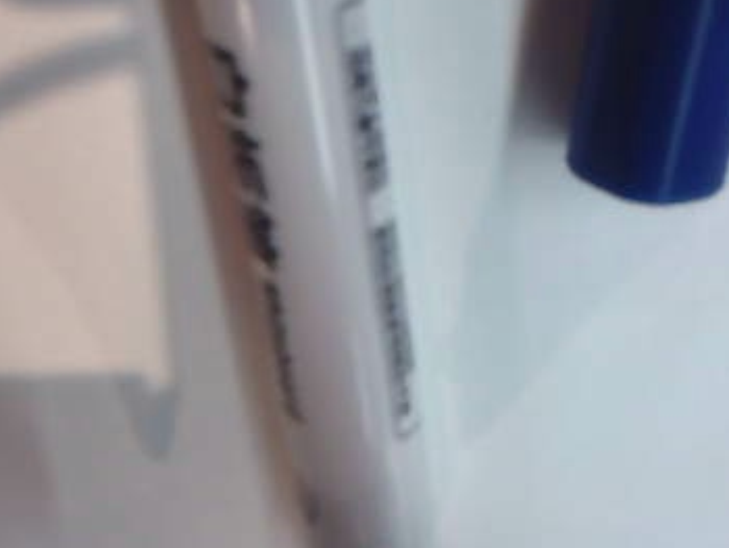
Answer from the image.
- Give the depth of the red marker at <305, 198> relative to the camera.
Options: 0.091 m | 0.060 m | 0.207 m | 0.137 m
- 0.091 m
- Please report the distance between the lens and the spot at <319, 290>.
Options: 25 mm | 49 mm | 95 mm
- 95 mm
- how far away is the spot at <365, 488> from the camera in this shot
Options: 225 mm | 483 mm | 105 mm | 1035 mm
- 105 mm
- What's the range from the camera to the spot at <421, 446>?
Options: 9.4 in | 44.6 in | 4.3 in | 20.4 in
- 4.3 in
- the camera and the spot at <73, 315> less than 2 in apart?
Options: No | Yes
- No
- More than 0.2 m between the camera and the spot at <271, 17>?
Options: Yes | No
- No
